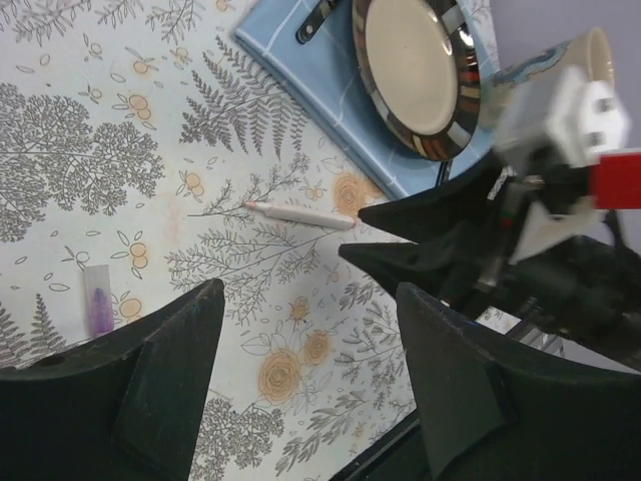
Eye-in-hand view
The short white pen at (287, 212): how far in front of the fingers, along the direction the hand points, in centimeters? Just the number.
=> 14.0
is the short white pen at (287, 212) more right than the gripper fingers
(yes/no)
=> No
